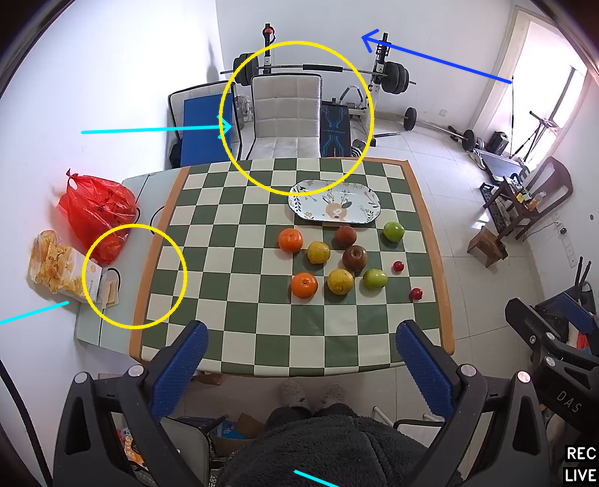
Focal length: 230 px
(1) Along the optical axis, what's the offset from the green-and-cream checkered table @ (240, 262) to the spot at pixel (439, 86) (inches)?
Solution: approx. 42.5 inches
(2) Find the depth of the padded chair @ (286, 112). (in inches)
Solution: approx. 45.1 inches
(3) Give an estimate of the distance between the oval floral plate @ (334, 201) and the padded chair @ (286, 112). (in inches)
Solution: approx. 32.9 inches
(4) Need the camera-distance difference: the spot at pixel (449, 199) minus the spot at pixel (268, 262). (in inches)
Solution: approx. 42.0 inches
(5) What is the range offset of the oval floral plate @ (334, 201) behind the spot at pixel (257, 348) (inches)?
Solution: approx. 7.1 inches
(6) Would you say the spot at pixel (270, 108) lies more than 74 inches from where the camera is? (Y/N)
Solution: N
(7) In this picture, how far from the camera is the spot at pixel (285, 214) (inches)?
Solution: approx. 25.6 inches
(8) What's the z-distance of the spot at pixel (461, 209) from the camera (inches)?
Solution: approx. 63.4 inches
